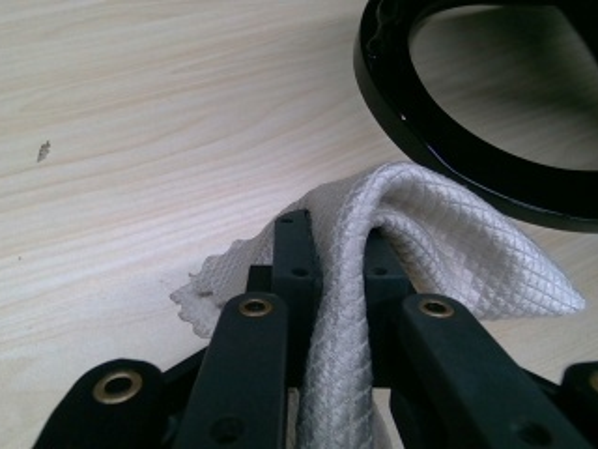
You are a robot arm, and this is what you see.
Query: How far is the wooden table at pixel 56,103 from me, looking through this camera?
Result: 25.9 centimeters
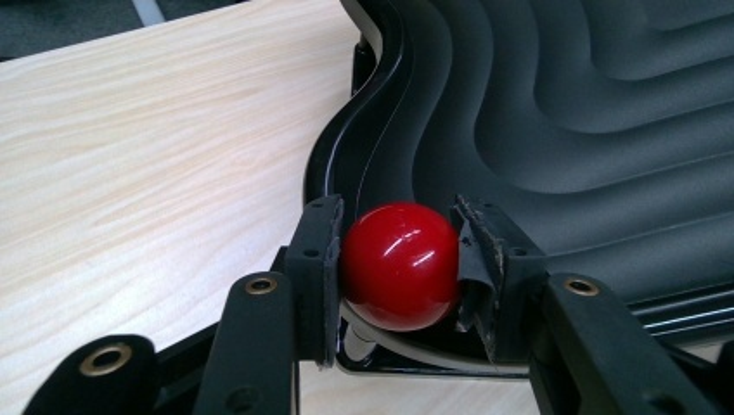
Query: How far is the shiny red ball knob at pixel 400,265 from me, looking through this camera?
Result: 8.8 centimeters
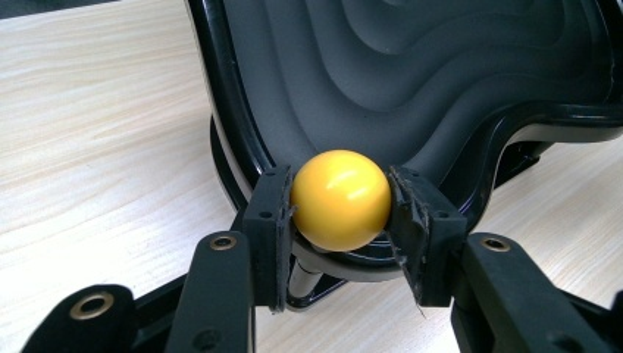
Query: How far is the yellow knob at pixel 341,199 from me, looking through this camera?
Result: 9.1 centimeters
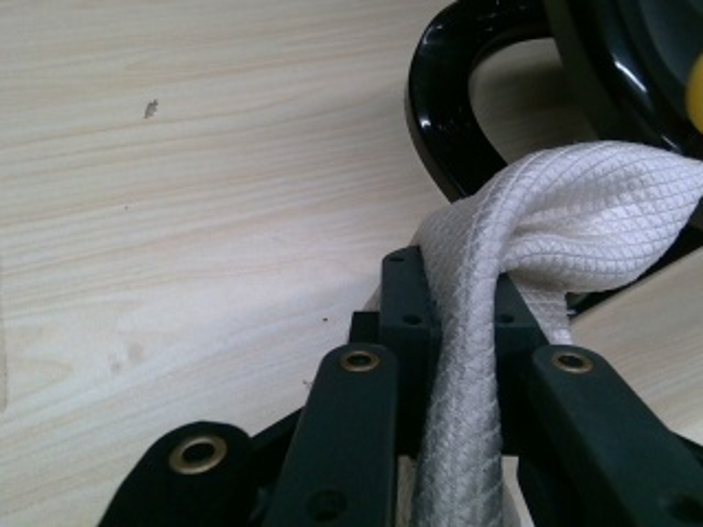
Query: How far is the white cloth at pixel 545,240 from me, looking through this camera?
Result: 10.5 centimeters
